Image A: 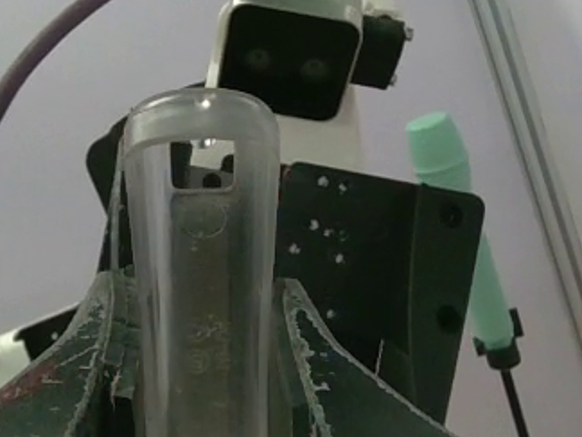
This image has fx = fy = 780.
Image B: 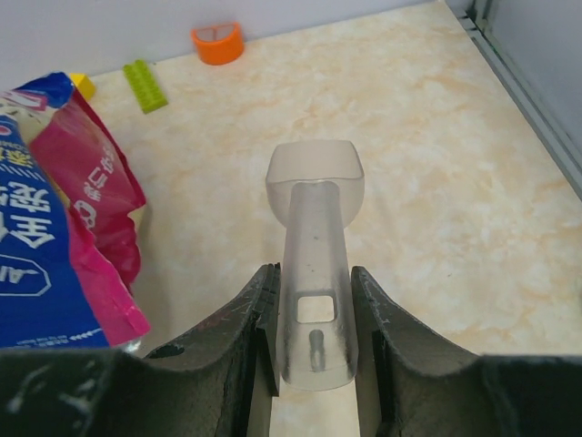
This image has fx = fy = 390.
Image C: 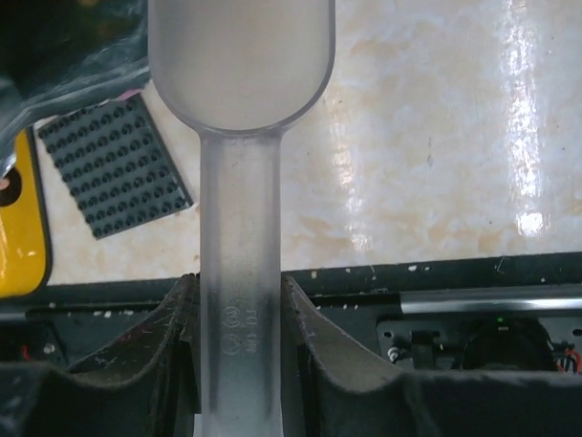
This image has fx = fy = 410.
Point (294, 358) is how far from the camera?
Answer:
About 83 mm
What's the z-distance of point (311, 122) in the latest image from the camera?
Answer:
About 332 mm
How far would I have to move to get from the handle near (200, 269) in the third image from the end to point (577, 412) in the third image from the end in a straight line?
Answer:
About 982 mm
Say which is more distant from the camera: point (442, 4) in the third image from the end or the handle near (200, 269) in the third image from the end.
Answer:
Point (442, 4) in the third image from the end
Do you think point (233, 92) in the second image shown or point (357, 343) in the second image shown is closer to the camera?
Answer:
Point (357, 343) in the second image shown
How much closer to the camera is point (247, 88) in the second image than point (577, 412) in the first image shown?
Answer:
498 mm
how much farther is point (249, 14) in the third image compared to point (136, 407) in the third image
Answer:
About 68 mm
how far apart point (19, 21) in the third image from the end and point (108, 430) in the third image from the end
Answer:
About 837 mm
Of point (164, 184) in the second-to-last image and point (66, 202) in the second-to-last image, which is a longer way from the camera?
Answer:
Point (164, 184) in the second-to-last image
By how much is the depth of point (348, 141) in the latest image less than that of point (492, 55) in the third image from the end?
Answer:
614 mm
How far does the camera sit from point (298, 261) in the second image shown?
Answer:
About 145 mm
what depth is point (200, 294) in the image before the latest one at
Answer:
About 363 mm
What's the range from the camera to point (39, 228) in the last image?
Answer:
About 444 mm
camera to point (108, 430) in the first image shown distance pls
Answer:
About 77 mm
